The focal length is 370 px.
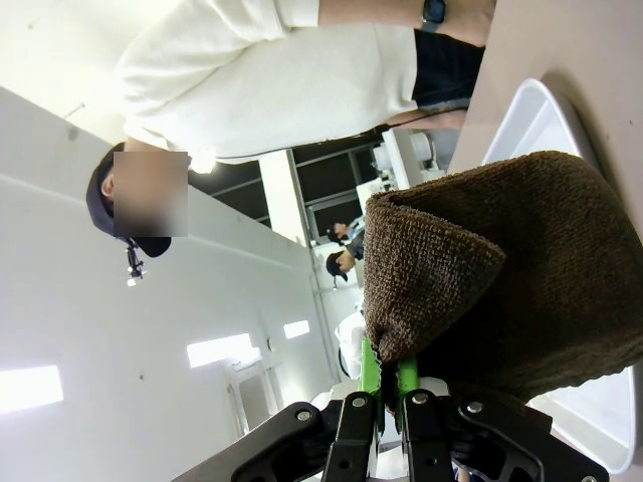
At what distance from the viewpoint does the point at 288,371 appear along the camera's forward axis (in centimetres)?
400.7

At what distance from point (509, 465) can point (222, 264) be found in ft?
11.102

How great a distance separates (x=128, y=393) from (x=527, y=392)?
86.91 inches

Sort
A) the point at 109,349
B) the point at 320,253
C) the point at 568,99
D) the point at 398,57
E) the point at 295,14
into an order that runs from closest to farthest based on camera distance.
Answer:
the point at 568,99, the point at 295,14, the point at 398,57, the point at 109,349, the point at 320,253

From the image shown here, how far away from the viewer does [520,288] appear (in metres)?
0.119

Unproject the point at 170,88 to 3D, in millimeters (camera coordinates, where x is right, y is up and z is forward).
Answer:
(-229, 256, 507)

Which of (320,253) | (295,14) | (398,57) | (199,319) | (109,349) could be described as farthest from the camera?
(320,253)

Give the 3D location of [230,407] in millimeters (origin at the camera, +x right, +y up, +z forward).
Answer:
(-698, -1265, 2758)

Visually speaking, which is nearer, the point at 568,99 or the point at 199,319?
the point at 568,99

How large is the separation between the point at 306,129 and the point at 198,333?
7.798 ft

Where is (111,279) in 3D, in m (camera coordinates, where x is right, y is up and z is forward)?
(-1.236, -0.167, 1.974)

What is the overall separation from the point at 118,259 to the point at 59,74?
6.535 feet

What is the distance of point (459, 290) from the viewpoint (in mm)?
105

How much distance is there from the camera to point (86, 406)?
1511 millimetres

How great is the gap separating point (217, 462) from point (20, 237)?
1.958m

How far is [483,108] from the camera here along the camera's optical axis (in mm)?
432

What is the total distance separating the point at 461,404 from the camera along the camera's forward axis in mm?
91

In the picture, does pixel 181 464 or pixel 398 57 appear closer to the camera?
pixel 398 57

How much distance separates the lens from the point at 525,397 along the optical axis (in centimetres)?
12.9

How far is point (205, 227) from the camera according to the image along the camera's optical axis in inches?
126.35

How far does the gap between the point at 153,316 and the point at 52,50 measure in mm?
2433

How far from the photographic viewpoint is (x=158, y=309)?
7.646 ft

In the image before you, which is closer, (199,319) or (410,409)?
(410,409)
